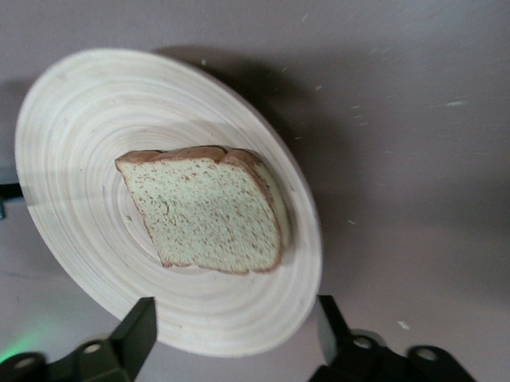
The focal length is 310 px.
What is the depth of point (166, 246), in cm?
27.2
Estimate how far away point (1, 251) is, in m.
0.459
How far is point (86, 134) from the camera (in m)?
0.268
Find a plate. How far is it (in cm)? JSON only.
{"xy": [103, 103], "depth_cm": 24.3}
